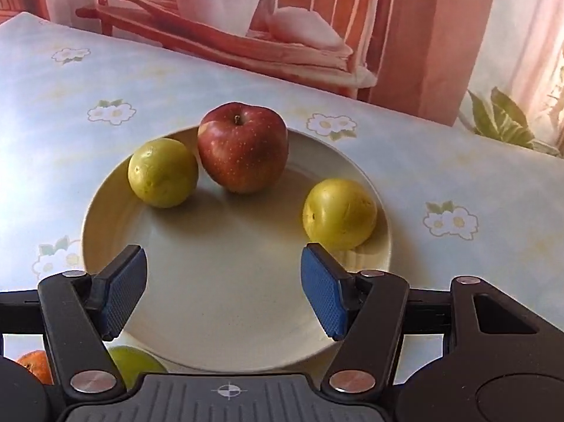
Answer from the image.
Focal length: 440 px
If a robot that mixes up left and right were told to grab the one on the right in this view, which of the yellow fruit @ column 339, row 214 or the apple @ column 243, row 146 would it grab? The apple
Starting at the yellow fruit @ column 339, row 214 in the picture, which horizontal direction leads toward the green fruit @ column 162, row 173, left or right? Left
